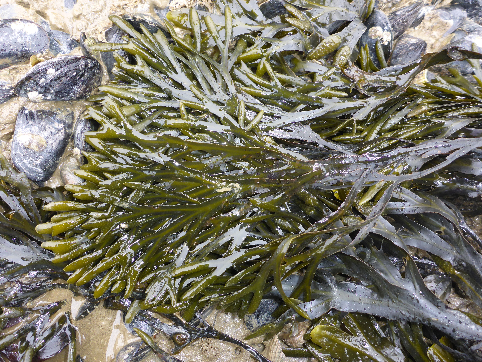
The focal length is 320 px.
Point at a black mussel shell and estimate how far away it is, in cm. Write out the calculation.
Pixel: (62, 78)
Endpoints: (15, 86), (101, 72)
Span in the image = sqrt((101 - 15)**2 + (86 - 72)**2) = 87 px
Real span ~ 5.8 cm
Depth = focal length * real span / span in the image = 320 * 5.8 / 87 = 21.3 cm
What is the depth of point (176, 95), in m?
0.20
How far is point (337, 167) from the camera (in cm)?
19.8
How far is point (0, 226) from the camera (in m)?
0.20
